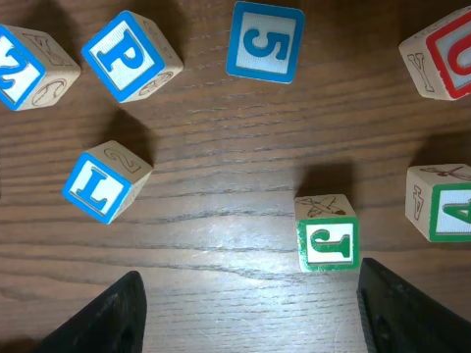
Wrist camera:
Prompt: How far must I push the gripper forward so the fingertips line up with the cube at <22, 64>?
Response: 0.084 metres

Prompt: What forward distance along the approach axis separates the fingertips from the block at <268, 25>?
Response: 0.075 metres

Prompt: gripper axis vs the cube at <22, 64>: inside 0.049 metres? Answer yes or no.
Response: no

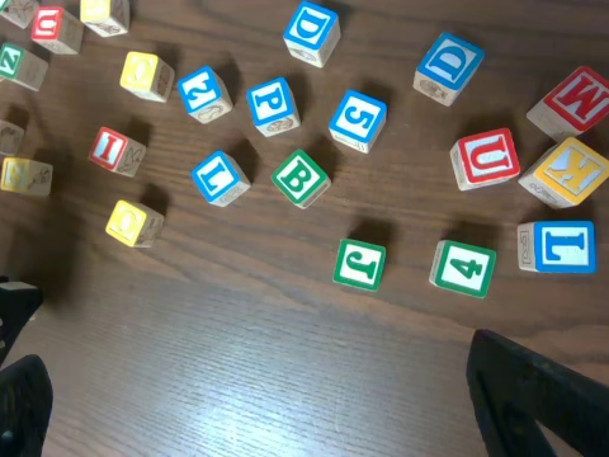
Prompt: How far must I push the gripper forward so the fingertips line up with the green-framed cube at <363, 255>?
Response: 0.170 metres

Prompt: What forward distance along the approach axis separates the fingertips from the blue-framed cube at <359, 118>?
Response: 0.213 metres

Prompt: gripper axis vs the blue-framed cube at <359, 118>: inside 0.05 metres? Answer yes or no.
Response: no

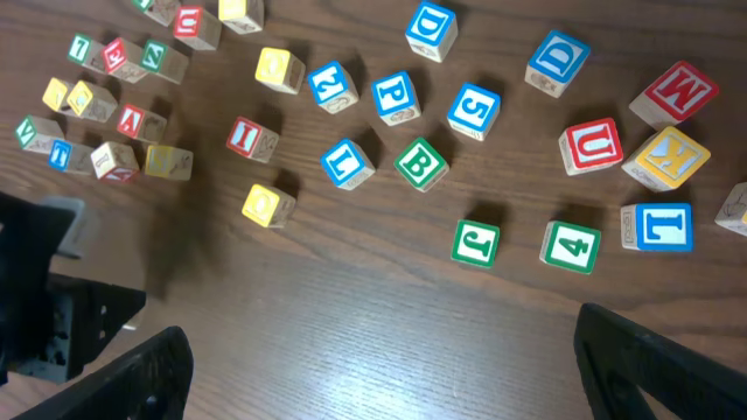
Prompt: How far must I push the gripper forward so the fingertips line up with the yellow block at <672, 156>?
Response: 0.162 metres

Prompt: What forward distance along the approach axis separates the fingertips from the blue-framed cube at <558, 58>?
Response: 0.212 metres

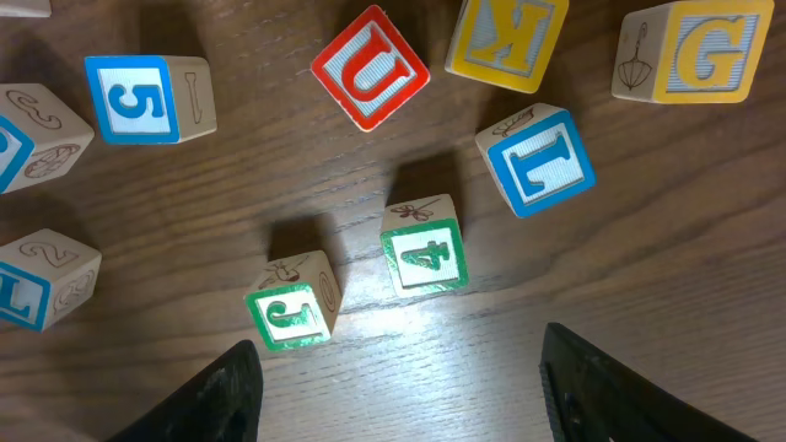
Prompt: How far must I push the gripper forward so the fingertips line up with the blue-framed cube at <531, 146>?
Response: 0.065 metres

Prompt: What forward distance along the approach axis separates the fingertips from the block at <370, 69>?
Response: 0.069 metres

